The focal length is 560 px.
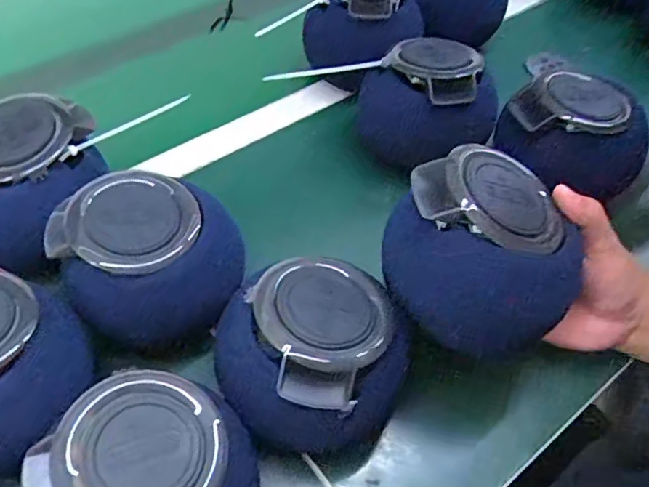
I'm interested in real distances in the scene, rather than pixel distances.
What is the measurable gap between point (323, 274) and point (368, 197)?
23.4 cm

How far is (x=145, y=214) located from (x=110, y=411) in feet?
0.48

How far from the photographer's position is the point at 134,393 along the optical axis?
321mm

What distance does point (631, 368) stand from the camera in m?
0.44

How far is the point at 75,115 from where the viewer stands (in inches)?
18.45

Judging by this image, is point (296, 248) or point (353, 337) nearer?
point (353, 337)

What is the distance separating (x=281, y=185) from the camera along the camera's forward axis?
1.964 ft

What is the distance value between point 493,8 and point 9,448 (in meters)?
0.75

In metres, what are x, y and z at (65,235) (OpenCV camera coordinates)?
(-0.178, -0.005, 0.382)

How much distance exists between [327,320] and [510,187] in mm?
151

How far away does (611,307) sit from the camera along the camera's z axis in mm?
415

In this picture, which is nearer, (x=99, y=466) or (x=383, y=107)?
(x=99, y=466)

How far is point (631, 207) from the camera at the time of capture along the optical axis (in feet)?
1.89

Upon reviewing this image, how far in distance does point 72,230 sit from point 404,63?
1.083ft

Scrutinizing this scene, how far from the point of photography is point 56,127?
45.4 cm

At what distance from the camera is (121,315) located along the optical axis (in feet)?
1.42

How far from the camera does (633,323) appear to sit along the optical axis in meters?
0.42

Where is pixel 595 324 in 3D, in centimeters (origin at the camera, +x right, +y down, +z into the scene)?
(20.4, 6.1, 43.0)

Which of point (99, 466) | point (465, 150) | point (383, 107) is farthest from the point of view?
point (383, 107)

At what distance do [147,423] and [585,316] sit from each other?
31.8 cm

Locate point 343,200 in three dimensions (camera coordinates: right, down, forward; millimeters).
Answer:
(20, -46, 604)

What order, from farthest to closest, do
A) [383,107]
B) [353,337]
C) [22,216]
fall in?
[383,107] > [22,216] > [353,337]

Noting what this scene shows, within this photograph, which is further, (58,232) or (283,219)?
(283,219)
